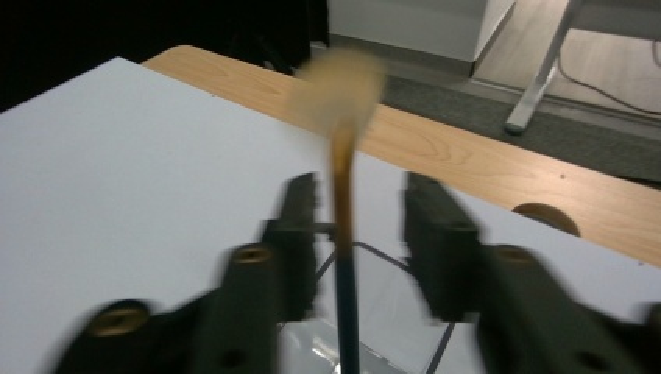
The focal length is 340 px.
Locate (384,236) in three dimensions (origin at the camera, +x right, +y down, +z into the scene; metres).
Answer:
(0.039, 0.034, 0.241)

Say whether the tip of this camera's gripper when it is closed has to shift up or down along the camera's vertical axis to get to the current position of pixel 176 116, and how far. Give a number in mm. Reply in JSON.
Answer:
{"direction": "up", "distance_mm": 84}

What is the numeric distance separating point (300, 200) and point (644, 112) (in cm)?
175.3

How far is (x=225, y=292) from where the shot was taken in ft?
0.204

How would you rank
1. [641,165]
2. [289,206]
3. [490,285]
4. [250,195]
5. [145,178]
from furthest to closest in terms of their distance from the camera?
[641,165], [145,178], [250,195], [289,206], [490,285]

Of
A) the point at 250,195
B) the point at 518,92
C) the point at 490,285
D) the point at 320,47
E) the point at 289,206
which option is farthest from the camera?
the point at 320,47

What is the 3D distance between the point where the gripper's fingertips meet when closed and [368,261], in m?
0.121

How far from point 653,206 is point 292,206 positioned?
1.041 feet

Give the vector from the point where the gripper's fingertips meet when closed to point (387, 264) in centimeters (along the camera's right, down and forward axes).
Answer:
(2.9, 4.2, 11.1)

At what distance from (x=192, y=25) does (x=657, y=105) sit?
1.788m

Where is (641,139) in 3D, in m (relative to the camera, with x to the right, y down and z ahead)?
(1.126, -0.175, 1.211)

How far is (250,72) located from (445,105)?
3.744 feet

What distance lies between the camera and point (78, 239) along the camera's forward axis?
25.7 cm

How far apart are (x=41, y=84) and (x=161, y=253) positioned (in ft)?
2.911

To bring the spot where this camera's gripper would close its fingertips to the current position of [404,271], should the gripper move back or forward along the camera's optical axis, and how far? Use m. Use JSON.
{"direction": "forward", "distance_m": 0.106}

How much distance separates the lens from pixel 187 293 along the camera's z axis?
222 millimetres

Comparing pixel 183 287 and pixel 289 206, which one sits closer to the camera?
pixel 289 206

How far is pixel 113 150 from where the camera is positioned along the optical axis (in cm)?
32.5

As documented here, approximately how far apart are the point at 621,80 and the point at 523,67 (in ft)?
1.282

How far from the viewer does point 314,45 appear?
1.853m

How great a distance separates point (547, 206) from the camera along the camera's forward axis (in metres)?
0.271

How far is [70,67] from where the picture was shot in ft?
2.873

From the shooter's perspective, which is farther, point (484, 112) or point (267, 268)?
point (484, 112)

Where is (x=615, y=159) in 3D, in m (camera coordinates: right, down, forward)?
(0.981, -0.097, 1.151)

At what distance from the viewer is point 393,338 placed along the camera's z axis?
190 millimetres

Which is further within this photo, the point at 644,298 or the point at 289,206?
the point at 644,298

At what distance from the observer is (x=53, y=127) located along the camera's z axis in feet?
1.170
